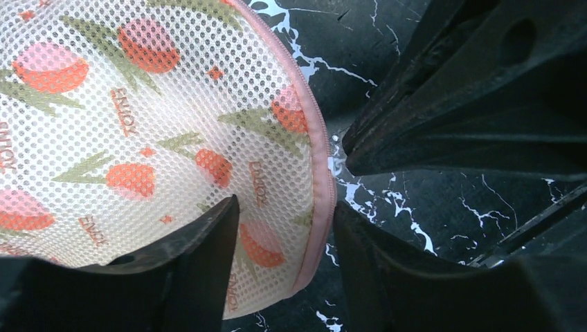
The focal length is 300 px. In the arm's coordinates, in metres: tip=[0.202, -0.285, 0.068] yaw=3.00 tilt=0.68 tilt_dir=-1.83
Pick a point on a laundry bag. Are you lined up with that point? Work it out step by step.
Laundry bag: at (162, 120)
Spot straight below the gripper: (284, 206)
Offset right in the image ~ -0.058 m
Offset up in the image ~ 0.043 m
Image right, in the arm's axes = (cos(yaw), sin(yaw)) = (cos(3.00), sin(3.00)) = (-0.990, 0.141)
Image up, in the arm's axes = (-sin(yaw), cos(yaw)) = (-0.141, -0.990)
Move = offset right * image right + offset up * image up = -0.058 * (-0.990, 0.141) + 0.043 * (-0.141, -0.990) = (0.051, -0.051) m
New position = tip + move = (0.202, -0.285) + (0.051, -0.051) = (0.253, -0.336) m
Distance to move = sqrt(0.051**2 + (-0.051)**2) = 0.072 m
Lined up (within 0.02 m)? 0.072 >= 0.02, so no
